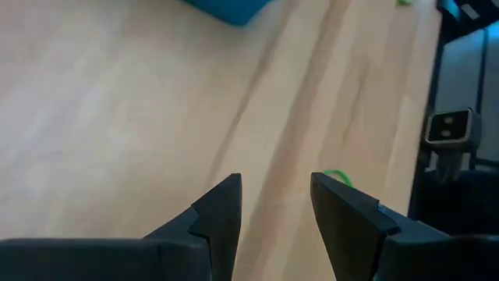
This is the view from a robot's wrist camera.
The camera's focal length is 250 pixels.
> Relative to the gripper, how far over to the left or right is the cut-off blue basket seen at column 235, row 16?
25 millimeters left.
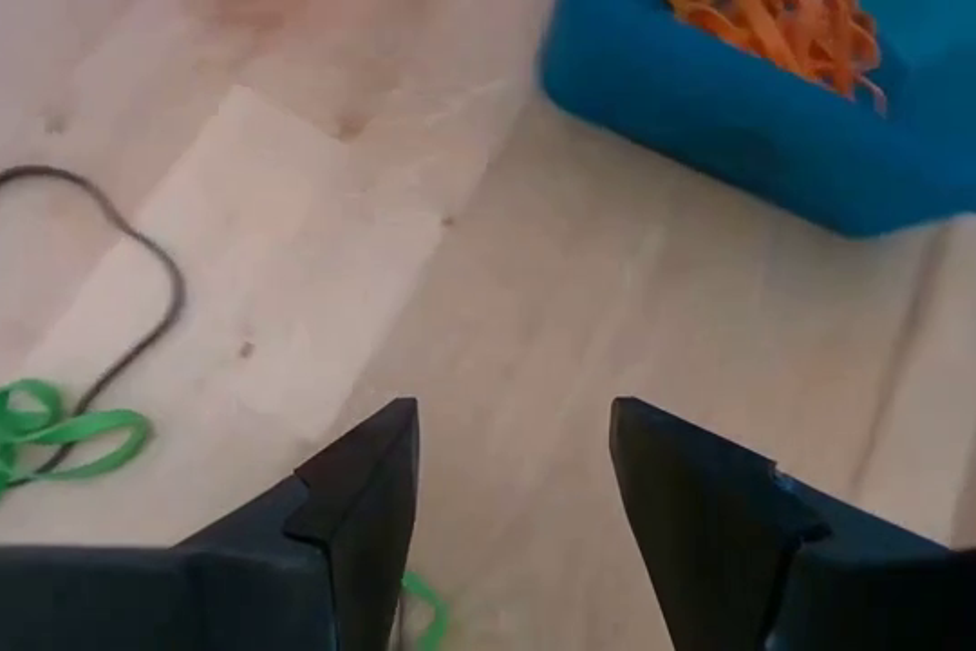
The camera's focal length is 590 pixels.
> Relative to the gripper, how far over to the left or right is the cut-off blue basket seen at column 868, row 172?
132 millimeters right.
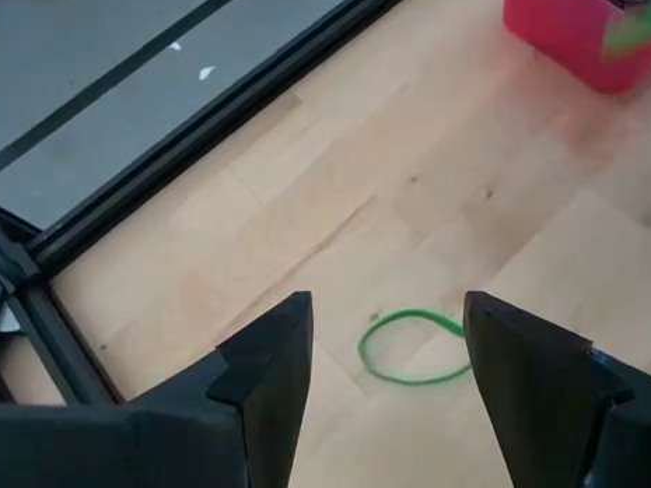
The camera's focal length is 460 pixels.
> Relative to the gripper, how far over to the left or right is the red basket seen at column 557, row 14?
129 millimeters right.
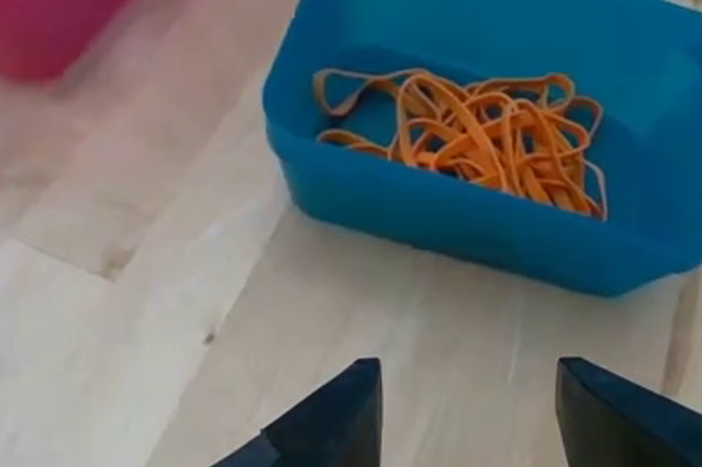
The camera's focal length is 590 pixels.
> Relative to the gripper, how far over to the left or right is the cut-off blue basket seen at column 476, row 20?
19 millimeters right.
